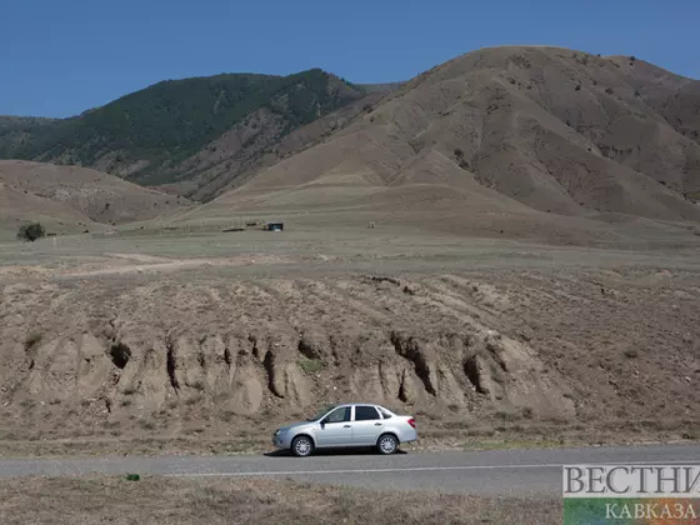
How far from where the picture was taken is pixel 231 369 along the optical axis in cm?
2655

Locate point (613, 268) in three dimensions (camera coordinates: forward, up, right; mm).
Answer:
(43495, -271, 12646)

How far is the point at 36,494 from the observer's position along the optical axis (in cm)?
1316

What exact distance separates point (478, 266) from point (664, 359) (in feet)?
46.0

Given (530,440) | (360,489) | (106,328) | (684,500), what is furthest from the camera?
(106,328)

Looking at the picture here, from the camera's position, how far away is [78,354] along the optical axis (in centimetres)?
2677

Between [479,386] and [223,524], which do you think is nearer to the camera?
[223,524]

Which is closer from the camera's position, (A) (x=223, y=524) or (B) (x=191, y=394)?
(A) (x=223, y=524)

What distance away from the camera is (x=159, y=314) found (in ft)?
97.3

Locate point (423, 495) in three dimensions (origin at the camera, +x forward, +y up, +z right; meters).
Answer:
(13.31, -3.43, 1.08)

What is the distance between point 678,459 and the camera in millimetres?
19033

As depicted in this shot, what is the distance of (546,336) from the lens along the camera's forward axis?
29.5 m

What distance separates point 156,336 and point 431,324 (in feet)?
28.6

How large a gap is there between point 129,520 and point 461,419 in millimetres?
14289

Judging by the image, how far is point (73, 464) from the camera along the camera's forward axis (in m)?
19.0

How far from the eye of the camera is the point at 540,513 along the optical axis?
11807mm

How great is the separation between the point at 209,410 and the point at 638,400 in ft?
40.5

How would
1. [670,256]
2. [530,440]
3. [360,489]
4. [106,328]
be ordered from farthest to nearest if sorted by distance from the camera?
1. [670,256]
2. [106,328]
3. [530,440]
4. [360,489]

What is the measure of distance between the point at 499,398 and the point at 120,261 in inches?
1150

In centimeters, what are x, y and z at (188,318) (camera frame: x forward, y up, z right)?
(2928, -181, -525)

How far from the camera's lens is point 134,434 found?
77.1 ft

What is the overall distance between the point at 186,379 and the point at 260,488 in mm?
12574

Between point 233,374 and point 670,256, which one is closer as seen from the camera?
point 233,374
